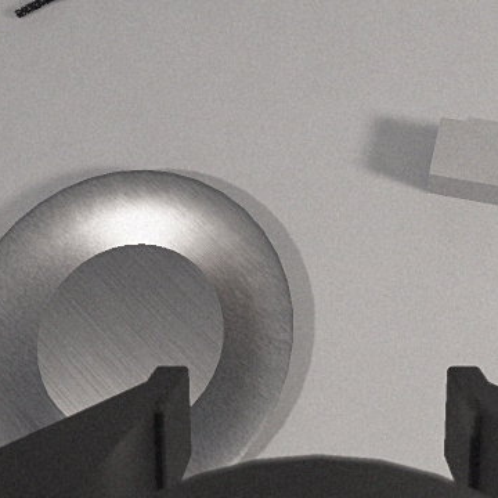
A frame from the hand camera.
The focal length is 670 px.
1. Which way should the end effector shift to line up with the bolt located at column 31, row 7, left or right?
(A) right (B) left
B
2. Work out how much the end effector should move sideways and vertically to point at the block located at column 471, row 161.
(A) left by 81 mm and down by 44 mm (B) left by 81 mm and up by 44 mm (C) right by 81 mm and up by 44 mm (D) right by 81 mm and down by 44 mm
C
3. Shift the hand to face the spot at column 422, row 60: how much over and up or down?
(A) right by 63 mm and down by 102 mm (B) left by 63 mm and down by 102 mm (C) right by 63 mm and up by 102 mm (D) left by 63 mm and up by 102 mm
C
4. my fingertips and the plate located at column 127, row 313: how far apart?
(A) 123 mm (B) 258 mm (C) 540 mm
B
5. I need the approach-axis distance from the fingertips to the block located at column 471, row 161.
(A) 368 mm (B) 609 mm (C) 222 mm (D) 1008 mm
C
6. Teleop check — nudging the hand 800 mm forward, would it still be short of the bolt located at column 31, row 7?
(A) Yes (B) No
B
7. tcp to the spot at column 422, row 60 along the approach axis, how far
(A) 447 mm (B) 284 mm
B
